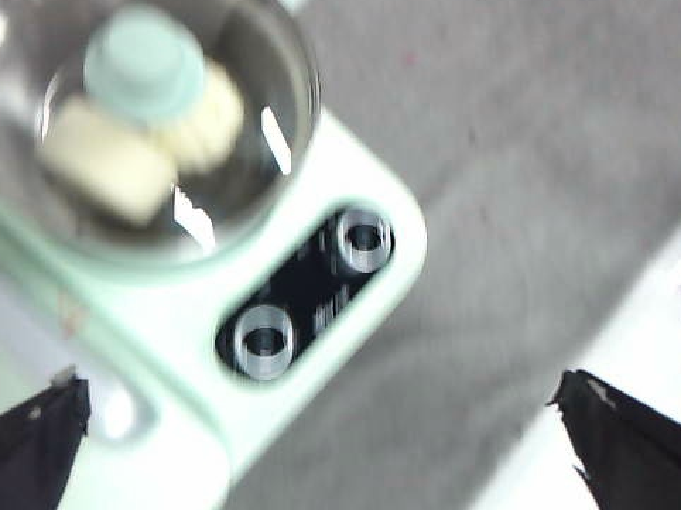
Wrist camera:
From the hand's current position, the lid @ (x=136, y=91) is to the left.
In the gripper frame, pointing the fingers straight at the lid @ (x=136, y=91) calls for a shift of 7.6 centimeters left and 3.7 centimeters up.
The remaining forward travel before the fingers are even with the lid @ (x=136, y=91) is 15.4 centimeters.
